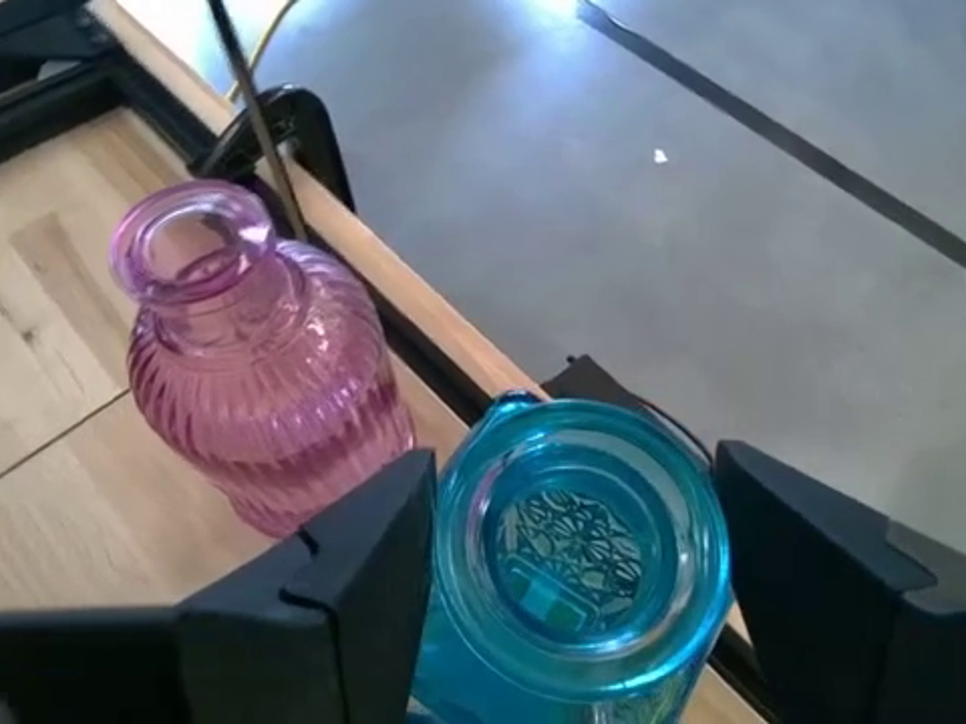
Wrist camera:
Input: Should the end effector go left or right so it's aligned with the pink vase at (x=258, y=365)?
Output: left
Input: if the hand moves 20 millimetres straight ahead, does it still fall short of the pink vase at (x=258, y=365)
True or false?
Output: true
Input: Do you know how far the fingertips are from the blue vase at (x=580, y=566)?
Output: 0.015 metres
